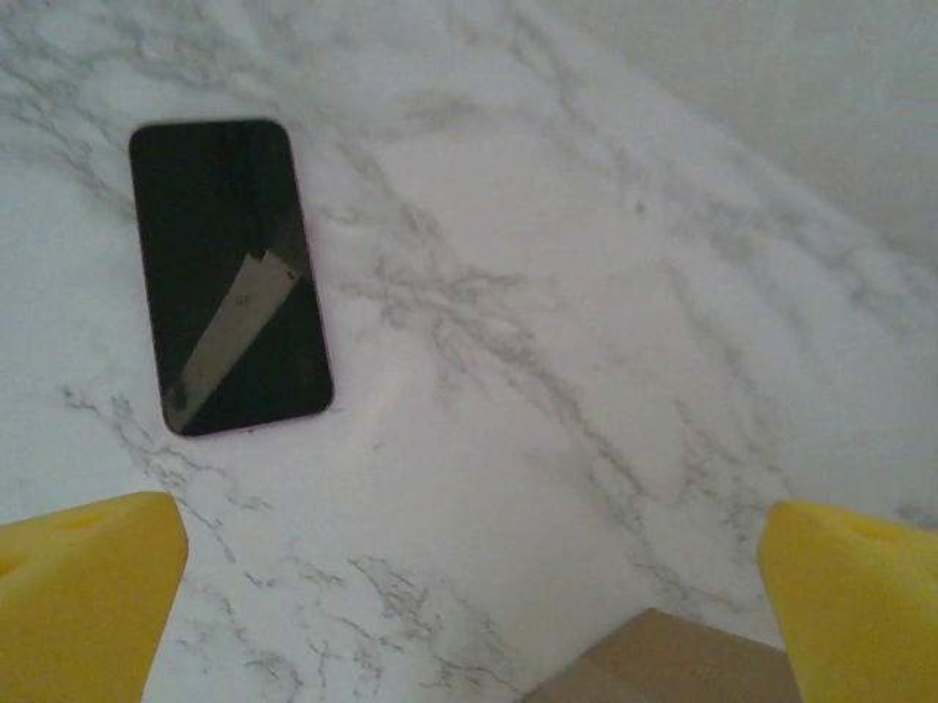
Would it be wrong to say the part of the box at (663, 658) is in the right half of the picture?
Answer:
no
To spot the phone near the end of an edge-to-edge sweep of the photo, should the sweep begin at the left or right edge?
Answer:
right
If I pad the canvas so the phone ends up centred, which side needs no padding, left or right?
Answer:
right
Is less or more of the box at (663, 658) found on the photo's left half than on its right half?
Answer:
less
